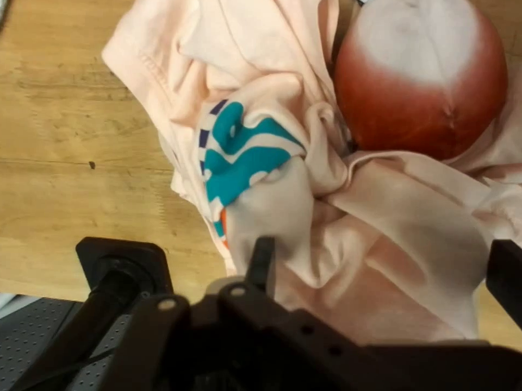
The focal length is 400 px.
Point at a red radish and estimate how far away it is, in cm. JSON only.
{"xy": [421, 67], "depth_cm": 16.9}
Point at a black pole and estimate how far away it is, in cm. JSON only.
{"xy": [73, 345], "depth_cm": 27.6}
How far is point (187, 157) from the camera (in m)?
0.21
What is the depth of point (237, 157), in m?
0.17
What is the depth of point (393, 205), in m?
0.17
